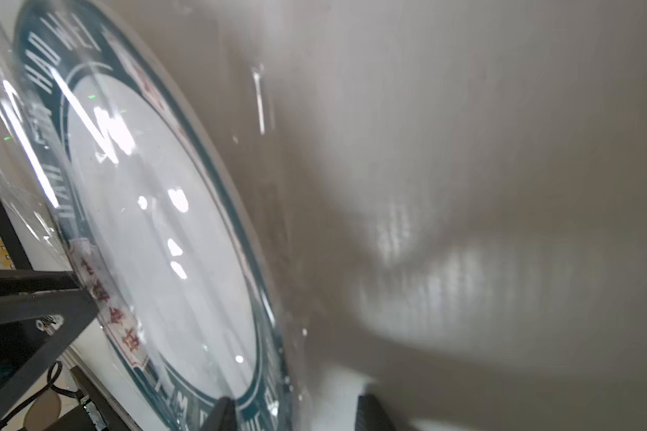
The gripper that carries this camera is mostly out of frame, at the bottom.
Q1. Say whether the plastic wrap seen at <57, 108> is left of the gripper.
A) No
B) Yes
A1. B

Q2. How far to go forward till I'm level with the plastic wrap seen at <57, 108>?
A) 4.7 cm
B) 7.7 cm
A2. B

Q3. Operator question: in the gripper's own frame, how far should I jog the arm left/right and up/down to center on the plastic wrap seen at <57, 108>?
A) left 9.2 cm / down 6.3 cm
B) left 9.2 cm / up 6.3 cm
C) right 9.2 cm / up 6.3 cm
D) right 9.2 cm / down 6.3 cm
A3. B

